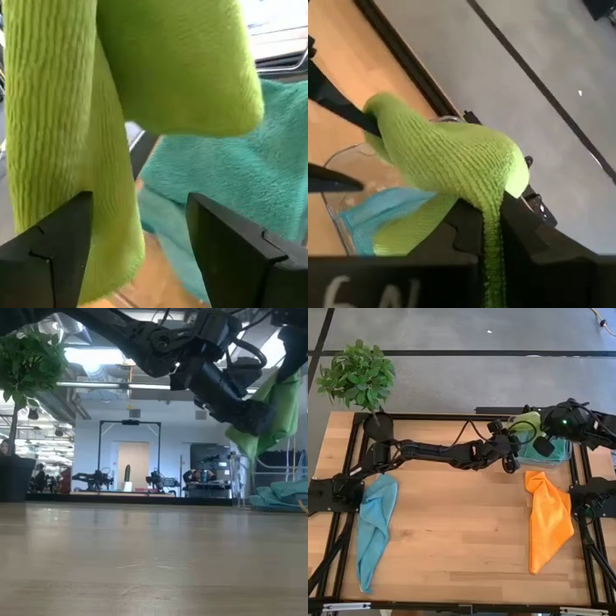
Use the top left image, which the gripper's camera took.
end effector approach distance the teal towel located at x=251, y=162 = 11.7cm
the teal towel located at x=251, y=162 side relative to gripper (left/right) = right
